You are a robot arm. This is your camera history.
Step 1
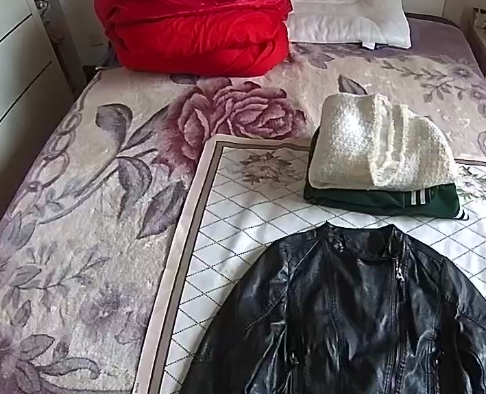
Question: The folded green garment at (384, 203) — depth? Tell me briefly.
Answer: Approximately 86 centimetres.

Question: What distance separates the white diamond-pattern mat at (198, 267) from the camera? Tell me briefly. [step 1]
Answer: Roughly 85 centimetres.

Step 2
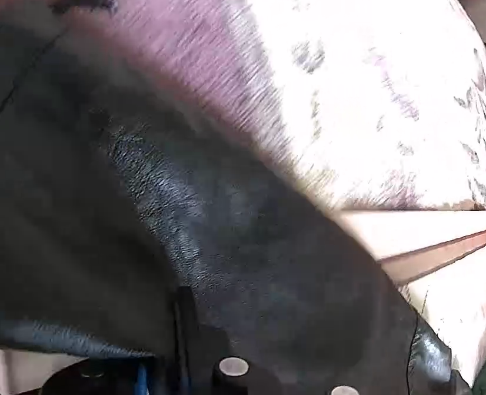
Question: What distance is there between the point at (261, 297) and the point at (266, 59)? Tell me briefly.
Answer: Around 10 centimetres.

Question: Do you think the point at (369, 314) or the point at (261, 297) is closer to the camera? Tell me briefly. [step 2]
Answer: The point at (261, 297) sits closer.

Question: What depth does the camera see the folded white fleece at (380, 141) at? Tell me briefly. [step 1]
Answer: Roughly 86 centimetres from the viewpoint.

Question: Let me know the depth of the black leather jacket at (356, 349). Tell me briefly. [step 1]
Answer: 66 centimetres, roughly.

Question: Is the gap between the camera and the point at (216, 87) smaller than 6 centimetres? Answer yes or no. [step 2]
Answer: No.

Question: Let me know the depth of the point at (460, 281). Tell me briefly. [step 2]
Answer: Approximately 31 centimetres.

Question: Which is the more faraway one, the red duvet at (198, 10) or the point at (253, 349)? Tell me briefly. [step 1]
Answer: The red duvet at (198, 10), I'd say.

